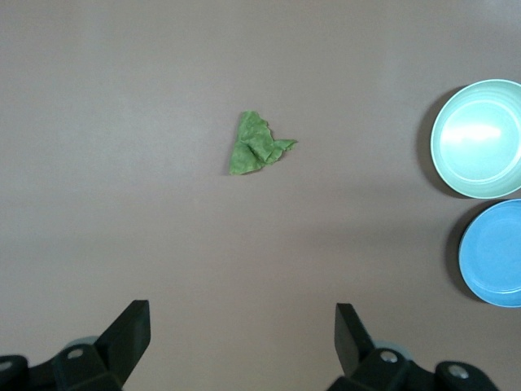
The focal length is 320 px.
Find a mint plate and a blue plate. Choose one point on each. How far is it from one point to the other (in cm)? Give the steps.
Mint plate: at (479, 138), depth ≈ 54.6 cm
Blue plate: at (492, 253), depth ≈ 56.9 cm
Offset across the image ≈ 20.8 cm
Depth offset = 56.9 - 54.6 = 2.3 cm
Distance = √(offset across the image² + depth offset²) = √(20.8² + 2.3²) = 20.9 cm
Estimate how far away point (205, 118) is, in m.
0.557
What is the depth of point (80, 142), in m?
0.566
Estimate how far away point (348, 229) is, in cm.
57.6
